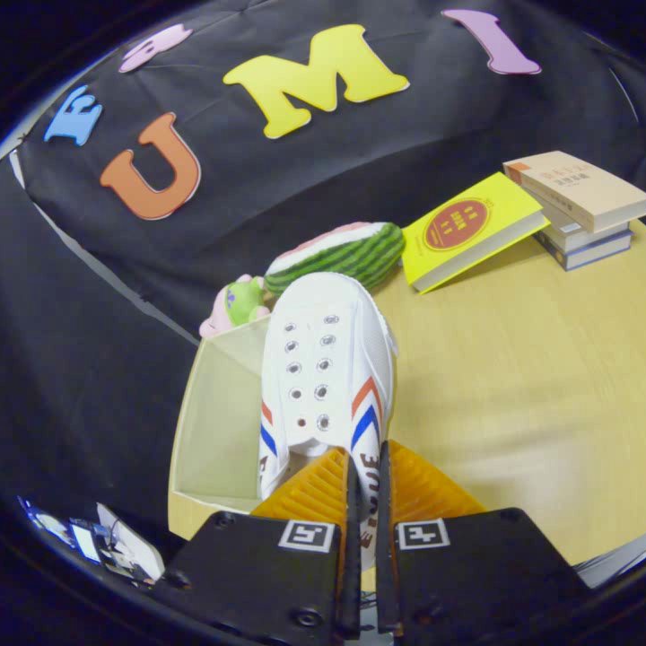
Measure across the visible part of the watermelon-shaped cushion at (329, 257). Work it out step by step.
Real size ~ 24.4 cm
Edges: (273, 262), (401, 252)
Size in the image = sqrt((401 - 273)**2 + (262 - 252)**2) = 128 px
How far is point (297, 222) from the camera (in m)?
0.711
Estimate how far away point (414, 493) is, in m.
0.091
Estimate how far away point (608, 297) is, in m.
0.337
